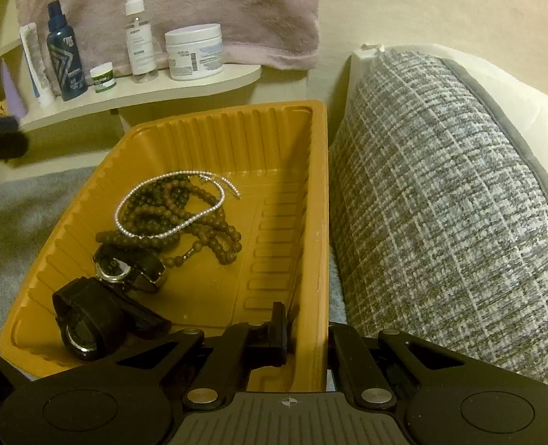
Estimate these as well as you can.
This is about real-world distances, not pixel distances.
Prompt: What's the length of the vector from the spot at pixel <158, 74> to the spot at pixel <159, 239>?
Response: 229 millimetres

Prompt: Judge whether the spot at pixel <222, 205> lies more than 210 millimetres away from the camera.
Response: yep

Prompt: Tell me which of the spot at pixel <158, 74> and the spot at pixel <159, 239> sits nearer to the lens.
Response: the spot at pixel <159, 239>

